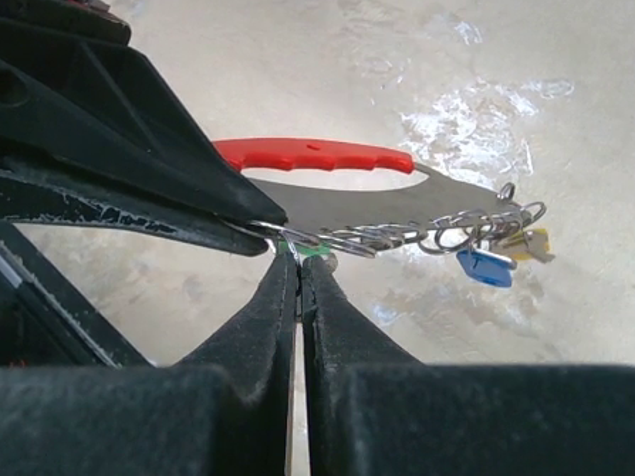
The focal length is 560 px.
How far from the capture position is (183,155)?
0.161 meters

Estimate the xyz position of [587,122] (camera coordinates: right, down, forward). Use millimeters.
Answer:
(172, -74, 354)

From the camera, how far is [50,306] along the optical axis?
510 millimetres

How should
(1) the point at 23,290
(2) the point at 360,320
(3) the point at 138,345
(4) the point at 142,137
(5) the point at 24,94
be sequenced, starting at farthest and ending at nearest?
(1) the point at 23,290, (3) the point at 138,345, (4) the point at 142,137, (5) the point at 24,94, (2) the point at 360,320

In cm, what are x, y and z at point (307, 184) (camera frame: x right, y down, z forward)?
(-0.8, -4.2, 42.8)

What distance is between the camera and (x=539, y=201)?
1.168ft

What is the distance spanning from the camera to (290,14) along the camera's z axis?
0.473 m

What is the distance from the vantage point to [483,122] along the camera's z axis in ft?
1.255

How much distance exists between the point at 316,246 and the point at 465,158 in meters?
0.243

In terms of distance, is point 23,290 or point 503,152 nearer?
point 503,152

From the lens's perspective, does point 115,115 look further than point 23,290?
No

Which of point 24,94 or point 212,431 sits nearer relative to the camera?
point 212,431

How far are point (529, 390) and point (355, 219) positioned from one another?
0.158 m

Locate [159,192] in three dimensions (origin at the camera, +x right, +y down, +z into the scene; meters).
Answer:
(-0.042, -0.012, 0.148)

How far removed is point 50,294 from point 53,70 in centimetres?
41.3

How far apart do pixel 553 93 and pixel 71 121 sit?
1.070 feet

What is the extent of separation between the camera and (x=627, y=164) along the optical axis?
0.340 meters

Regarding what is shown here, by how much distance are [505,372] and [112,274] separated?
49.5cm

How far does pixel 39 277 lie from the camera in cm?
52.9

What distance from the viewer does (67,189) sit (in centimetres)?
14.0

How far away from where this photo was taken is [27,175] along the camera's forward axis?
5.38 inches

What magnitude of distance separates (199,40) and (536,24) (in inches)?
11.61

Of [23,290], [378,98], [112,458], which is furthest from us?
[23,290]
